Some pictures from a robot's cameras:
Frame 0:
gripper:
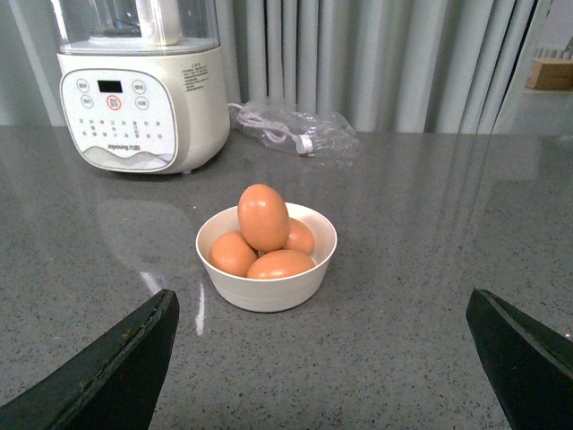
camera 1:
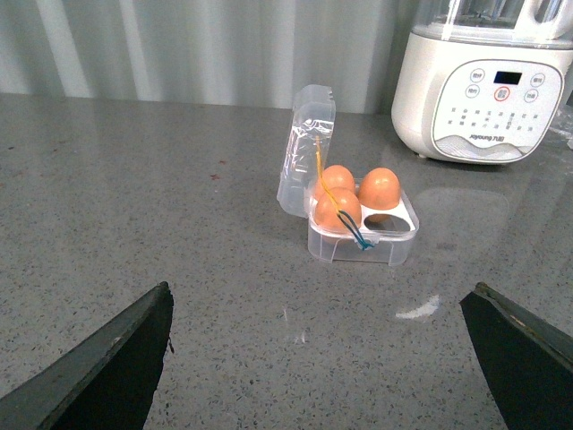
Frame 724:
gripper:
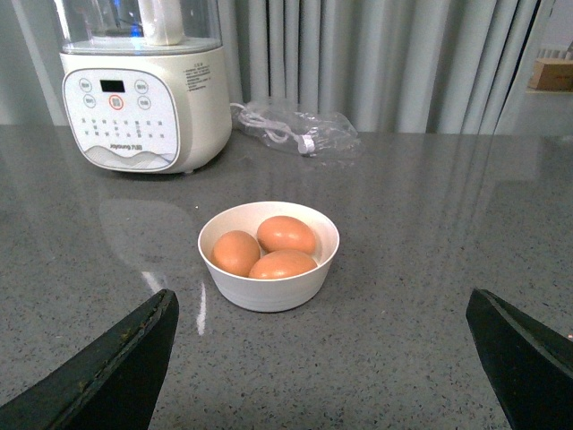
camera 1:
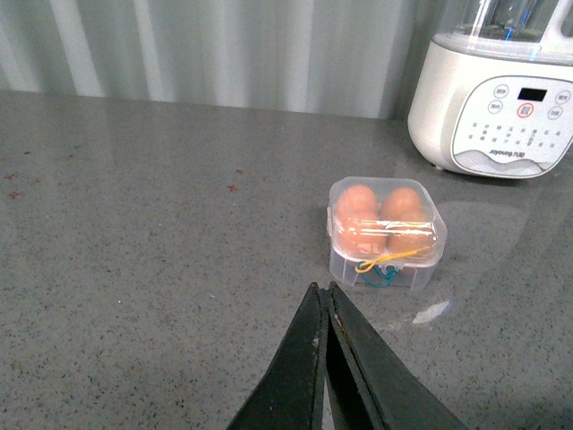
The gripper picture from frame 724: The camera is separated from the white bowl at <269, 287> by 263 millimetres.
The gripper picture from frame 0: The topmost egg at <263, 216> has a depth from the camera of 289 millimetres.
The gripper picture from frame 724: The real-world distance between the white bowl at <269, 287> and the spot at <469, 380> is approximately 148 millimetres.
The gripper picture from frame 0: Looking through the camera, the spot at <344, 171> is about 550 millimetres away.
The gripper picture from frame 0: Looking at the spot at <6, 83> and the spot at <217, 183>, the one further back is the spot at <6, 83>.
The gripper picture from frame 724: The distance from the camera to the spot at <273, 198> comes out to 470 millimetres.
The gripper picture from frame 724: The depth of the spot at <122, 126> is 459 millimetres.
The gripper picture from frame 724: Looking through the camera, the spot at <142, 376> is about 81 millimetres away.
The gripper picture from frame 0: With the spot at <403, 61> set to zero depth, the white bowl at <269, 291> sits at -408 millimetres.
